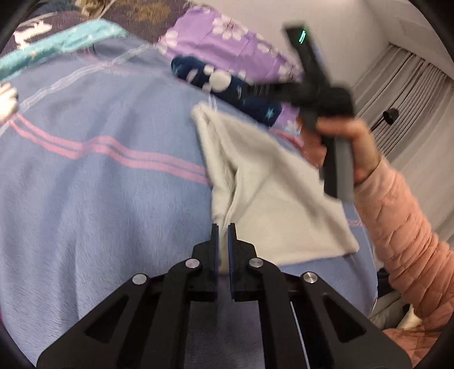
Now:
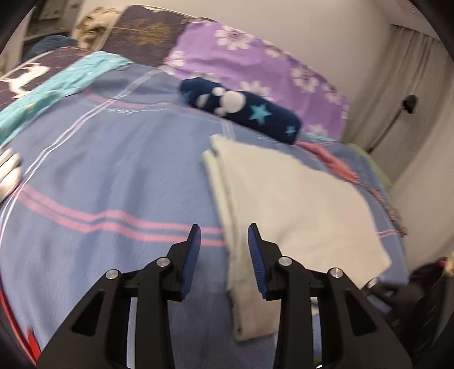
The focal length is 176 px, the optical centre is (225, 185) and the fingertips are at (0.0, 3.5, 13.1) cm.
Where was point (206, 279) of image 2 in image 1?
[188, 204]
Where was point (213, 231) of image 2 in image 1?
[198, 167]
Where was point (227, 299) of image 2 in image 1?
[209, 227]
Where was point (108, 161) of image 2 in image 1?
[101, 107]
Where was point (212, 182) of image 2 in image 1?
[199, 131]
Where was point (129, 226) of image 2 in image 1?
[119, 153]
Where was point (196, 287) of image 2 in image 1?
[177, 211]
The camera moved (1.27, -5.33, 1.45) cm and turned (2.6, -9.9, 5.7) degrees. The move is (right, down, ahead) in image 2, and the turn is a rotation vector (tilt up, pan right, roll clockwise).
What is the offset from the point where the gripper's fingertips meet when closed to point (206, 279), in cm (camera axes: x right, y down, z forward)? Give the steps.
Same point in image 1: (188, 204)
Lens distortion: too large to triangulate
Depth ≈ 13.2 cm
Right of the camera ≈ -1.7 cm
Down from the camera ≈ 7.9 cm
From the fingertips = (right, down, depth) − fingertips = (-1.7, 7.9, 13.2) − (0.0, 3.5, 13.1) = (-1.7, 4.4, 0.1) cm
Would the fingertips close on that exact spot? no
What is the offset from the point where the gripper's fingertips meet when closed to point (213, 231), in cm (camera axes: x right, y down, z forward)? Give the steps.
Same point in image 1: (198, 167)
Lens distortion: small
With the camera's turn undone = (198, 167) rotated by (-2.6, 9.9, -5.7) degrees = (227, 176)
Shift in y = 176 − 231 = -55 px
Pixels from centre = 176 − 185 = -9 px
Depth = (focal length × move down − pixels from centre × move ahead) ÷ shift = (176 × (-5.33) − (-9) × 1.45) ÷ (-55) = (-938.08 − (-13.05)) ÷ (-55) = -925.03 ÷ (-55) = 16.8 cm
Right of the camera ≈ -1.2 cm
Down from the camera ≈ 4.6 cm
From the fingertips = (right, down, depth) − fingertips = (-1.2, 4.6, 16.8) − (0.0, 3.5, 13.1) = (-1.2, 1.1, 3.7) cm
Would the fingertips close on that exact spot? no
